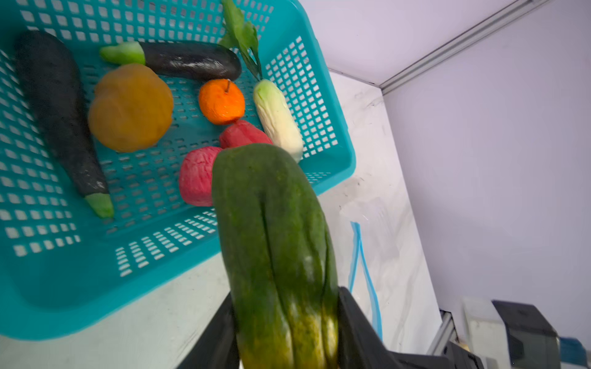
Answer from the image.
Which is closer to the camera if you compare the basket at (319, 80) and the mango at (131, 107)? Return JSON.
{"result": "mango"}

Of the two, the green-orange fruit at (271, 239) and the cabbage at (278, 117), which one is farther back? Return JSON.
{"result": "cabbage"}

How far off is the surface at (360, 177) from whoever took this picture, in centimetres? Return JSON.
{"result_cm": 50.9}

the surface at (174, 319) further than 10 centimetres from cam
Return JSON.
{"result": true}

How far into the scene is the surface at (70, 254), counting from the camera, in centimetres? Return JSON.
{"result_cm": 16.0}

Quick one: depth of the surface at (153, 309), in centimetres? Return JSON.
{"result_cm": 21.9}

